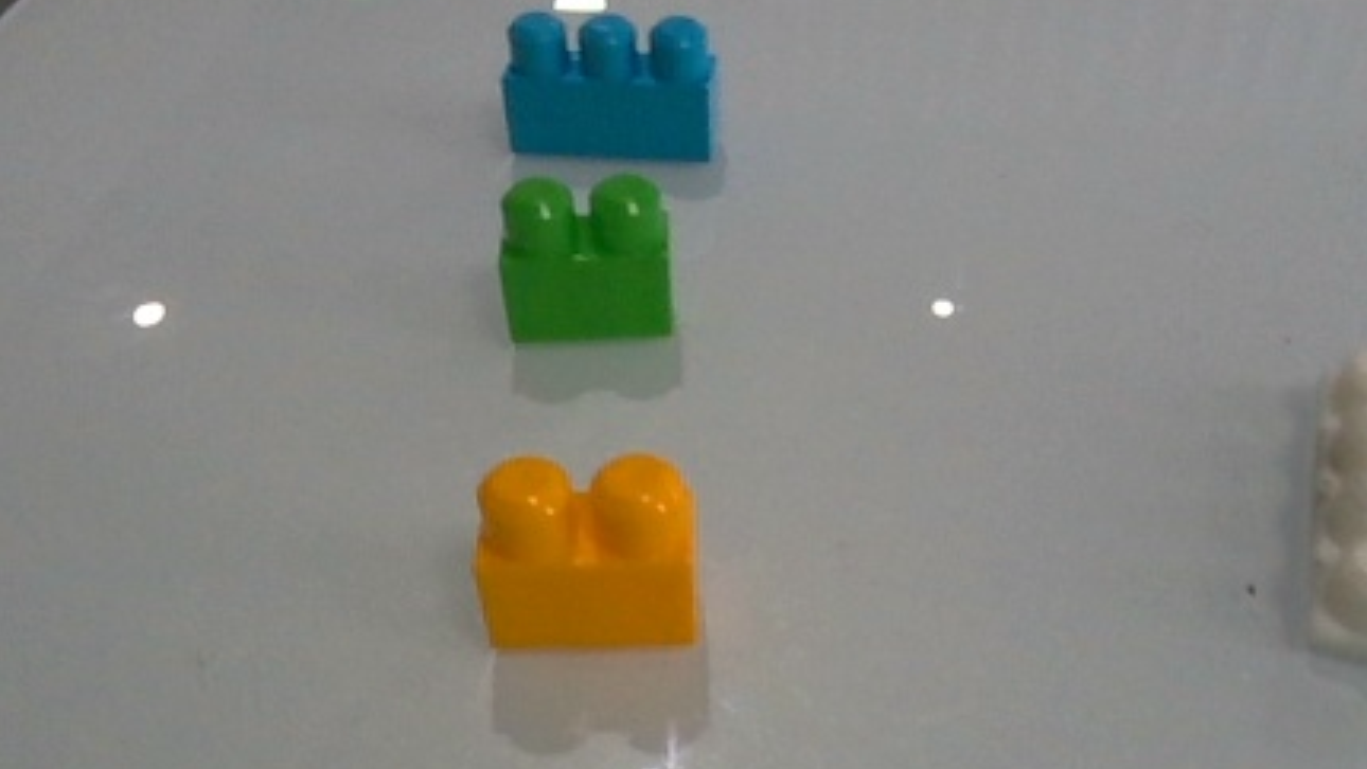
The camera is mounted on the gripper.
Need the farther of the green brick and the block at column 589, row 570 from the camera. green brick
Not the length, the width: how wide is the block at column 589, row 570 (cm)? 6.2
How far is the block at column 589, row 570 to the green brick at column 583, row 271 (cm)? 15.4
